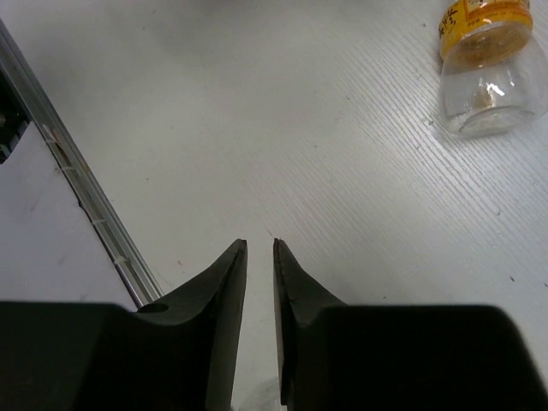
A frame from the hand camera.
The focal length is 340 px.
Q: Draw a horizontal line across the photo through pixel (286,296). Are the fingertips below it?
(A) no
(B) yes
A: A
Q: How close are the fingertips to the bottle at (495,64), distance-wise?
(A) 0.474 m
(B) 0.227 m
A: B
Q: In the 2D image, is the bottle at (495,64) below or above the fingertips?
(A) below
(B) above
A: B
